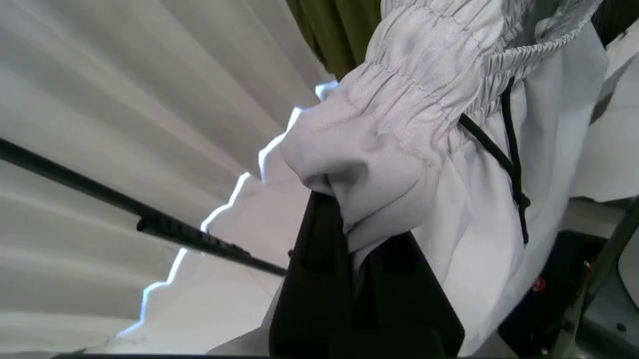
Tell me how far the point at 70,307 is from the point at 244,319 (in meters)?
0.630

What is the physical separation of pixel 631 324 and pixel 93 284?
150.3 centimetres

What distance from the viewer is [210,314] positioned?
4.191 ft

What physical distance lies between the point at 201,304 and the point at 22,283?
58.3 cm

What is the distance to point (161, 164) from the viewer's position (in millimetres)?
1191

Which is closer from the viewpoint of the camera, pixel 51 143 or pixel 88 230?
pixel 51 143

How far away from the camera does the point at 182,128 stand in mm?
1163

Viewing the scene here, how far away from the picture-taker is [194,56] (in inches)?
41.88

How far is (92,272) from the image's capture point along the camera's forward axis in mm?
1194

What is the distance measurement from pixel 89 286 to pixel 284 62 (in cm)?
114.3

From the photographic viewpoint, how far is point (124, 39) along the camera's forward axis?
91.1 centimetres

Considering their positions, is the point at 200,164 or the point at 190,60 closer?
the point at 190,60

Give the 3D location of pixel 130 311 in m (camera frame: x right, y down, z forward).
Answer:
(-0.792, 0.556, 1.366)

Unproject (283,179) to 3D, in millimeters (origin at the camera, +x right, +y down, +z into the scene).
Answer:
(-147, -10, 1424)

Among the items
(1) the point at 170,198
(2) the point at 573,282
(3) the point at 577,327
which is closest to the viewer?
(3) the point at 577,327

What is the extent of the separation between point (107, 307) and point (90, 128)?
75.3 centimetres

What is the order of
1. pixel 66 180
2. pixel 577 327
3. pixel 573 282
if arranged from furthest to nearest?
pixel 573 282
pixel 66 180
pixel 577 327

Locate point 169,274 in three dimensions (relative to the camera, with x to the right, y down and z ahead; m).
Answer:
(-0.662, 0.421, 1.447)

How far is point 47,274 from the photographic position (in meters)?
1.092

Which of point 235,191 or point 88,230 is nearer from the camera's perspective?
point 88,230

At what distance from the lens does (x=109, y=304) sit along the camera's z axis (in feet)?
4.232

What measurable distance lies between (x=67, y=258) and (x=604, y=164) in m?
1.742

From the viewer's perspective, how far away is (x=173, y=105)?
1.092 meters
